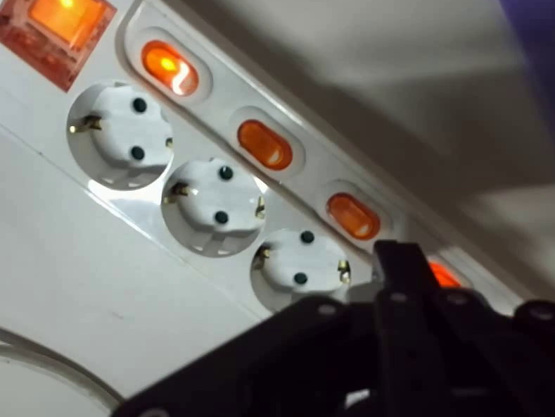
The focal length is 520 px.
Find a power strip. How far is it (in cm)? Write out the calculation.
Position in the image: (136, 136)
Endpoints: (150, 239), (278, 84)
Apparent size = sqrt((278 - 150)^2 + (239 - 84)^2) = 201 px
Real size ≈ 7.7 cm
Depth = focal length * real size / apparent size = 520 * 7.7 / 201 = 19.9 cm
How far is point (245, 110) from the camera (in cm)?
18.4
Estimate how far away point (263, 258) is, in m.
0.212
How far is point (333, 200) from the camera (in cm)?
19.0
